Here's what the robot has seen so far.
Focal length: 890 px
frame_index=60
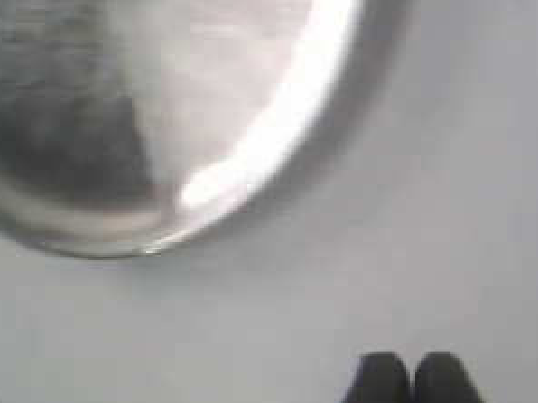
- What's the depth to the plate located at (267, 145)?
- 315mm
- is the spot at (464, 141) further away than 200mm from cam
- yes
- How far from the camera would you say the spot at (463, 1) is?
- 285mm
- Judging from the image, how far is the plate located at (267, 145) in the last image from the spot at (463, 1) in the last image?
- 83mm
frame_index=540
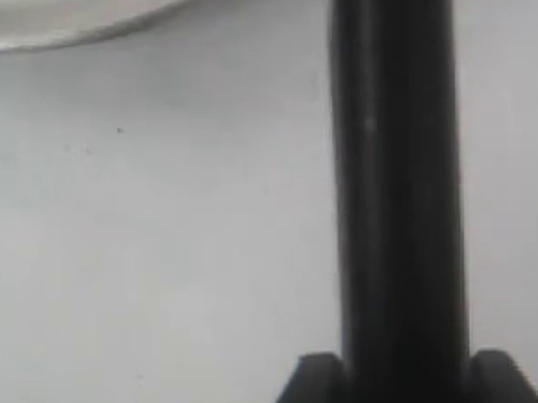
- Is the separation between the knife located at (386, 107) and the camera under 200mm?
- yes
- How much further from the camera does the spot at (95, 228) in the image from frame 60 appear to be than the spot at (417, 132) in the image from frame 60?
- 62mm
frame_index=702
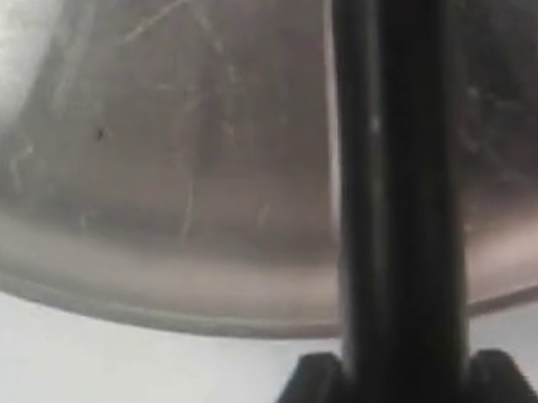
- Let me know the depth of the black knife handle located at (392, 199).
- 103mm
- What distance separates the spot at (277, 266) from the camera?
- 157mm
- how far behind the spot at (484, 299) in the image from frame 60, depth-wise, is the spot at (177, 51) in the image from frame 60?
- 61mm
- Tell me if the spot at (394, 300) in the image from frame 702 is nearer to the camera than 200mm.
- yes
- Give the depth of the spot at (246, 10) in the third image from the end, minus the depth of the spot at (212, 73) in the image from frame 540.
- 120mm
